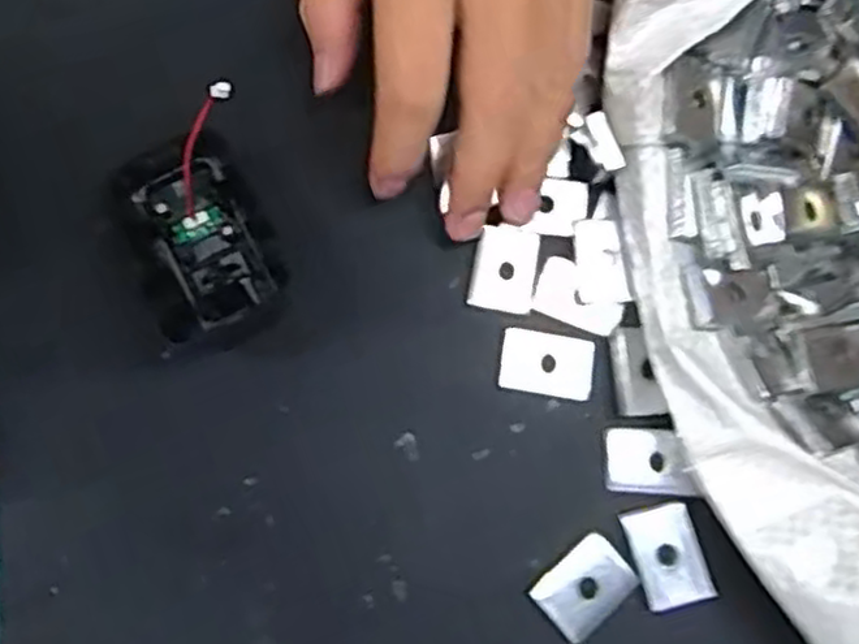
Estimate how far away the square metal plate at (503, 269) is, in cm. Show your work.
Edge pixels: (512, 225), (497, 312)
True size ≈ 3.0 cm
Size in pixels = √((512 - 497)² + (312 - 225)²) = 88 px
Focal length ≈ 870 px
Depth = focal length · true size / size in pixels = 870 · 3.0 / 88 = 29.7 cm
